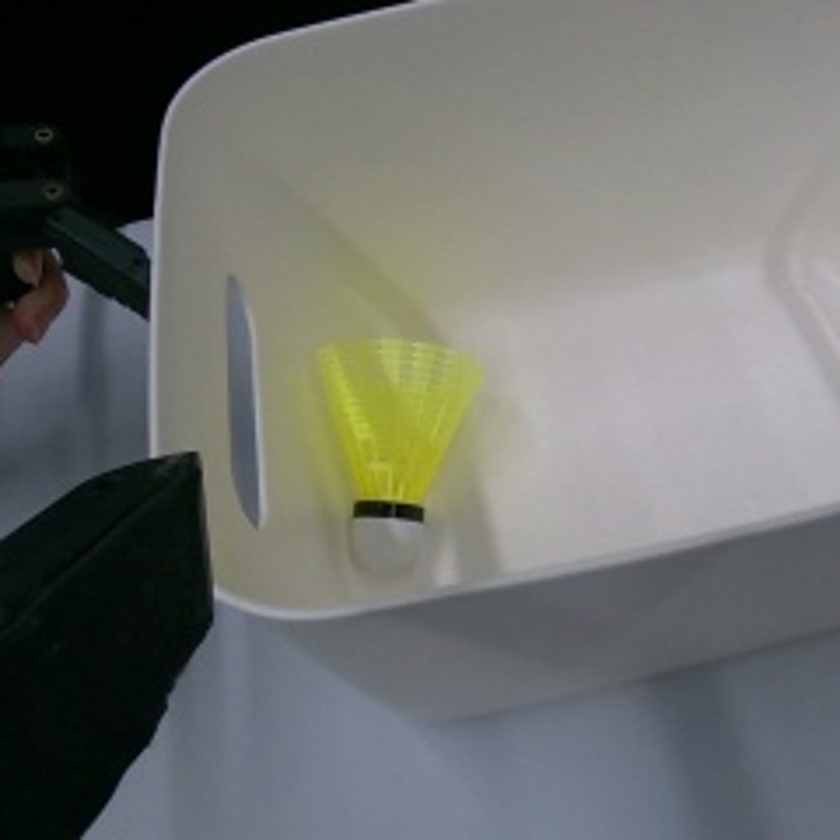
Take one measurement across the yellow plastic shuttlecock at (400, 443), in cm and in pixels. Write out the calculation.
Real span ≈ 8.1 cm
Edge pixels: (400, 341), (400, 568)
Span in the image = 568 - 341 = 227 px
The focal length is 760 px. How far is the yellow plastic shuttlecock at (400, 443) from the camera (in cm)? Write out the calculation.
Distance = focal length × real span / span in the image = 760 × 8.1 / 227 = 27.1 cm
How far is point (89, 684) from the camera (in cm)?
6.6
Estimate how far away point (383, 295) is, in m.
0.314
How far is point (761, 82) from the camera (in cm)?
27.7
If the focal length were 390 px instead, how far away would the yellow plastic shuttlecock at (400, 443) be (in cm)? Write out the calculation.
Distance = focal length × real span / span in the image = 390 × 8.1 / 227 = 13.9 cm
